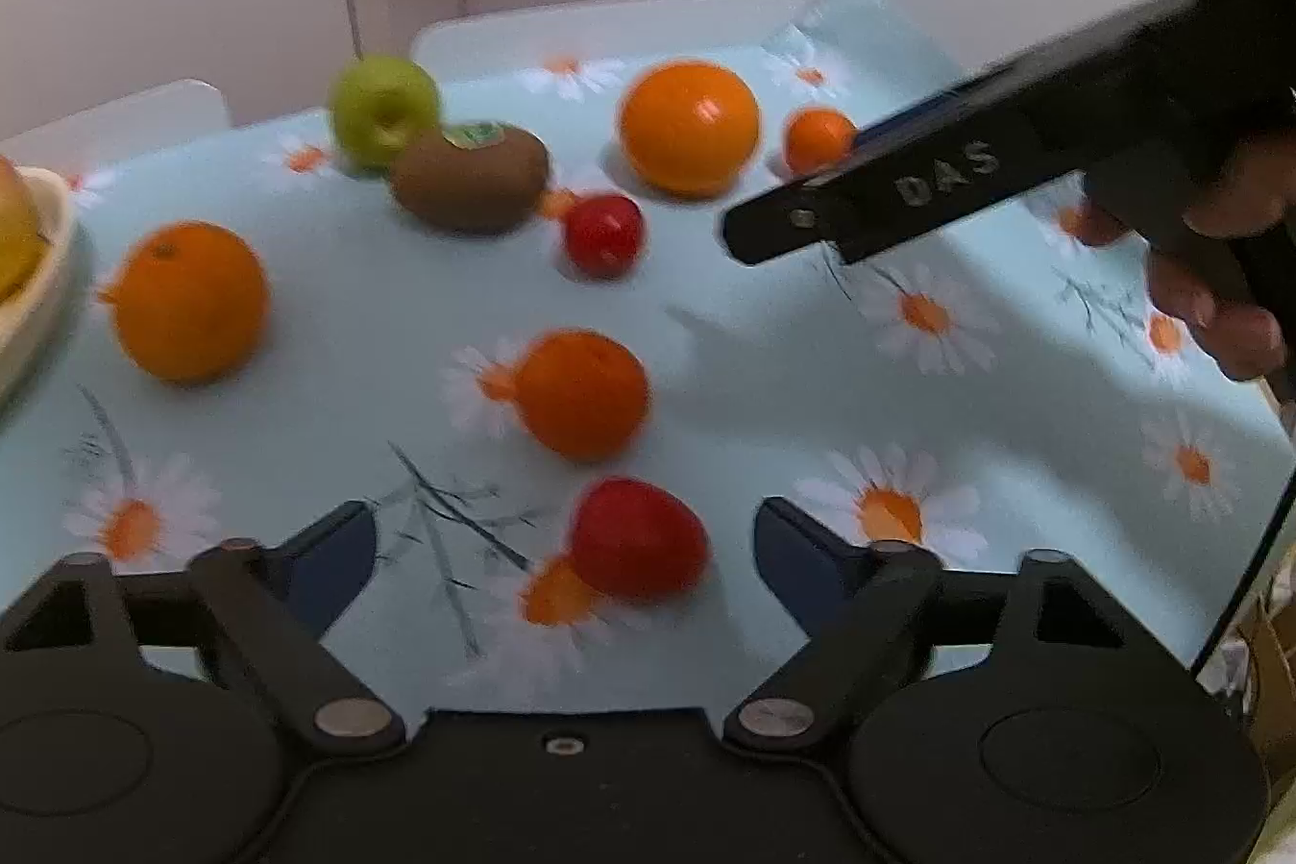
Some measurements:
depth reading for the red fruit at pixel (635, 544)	16.6 cm
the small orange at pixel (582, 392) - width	3.7 cm
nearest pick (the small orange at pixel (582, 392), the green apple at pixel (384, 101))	the small orange
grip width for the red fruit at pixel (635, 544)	3.5 cm
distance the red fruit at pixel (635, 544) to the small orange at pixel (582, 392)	4.4 cm
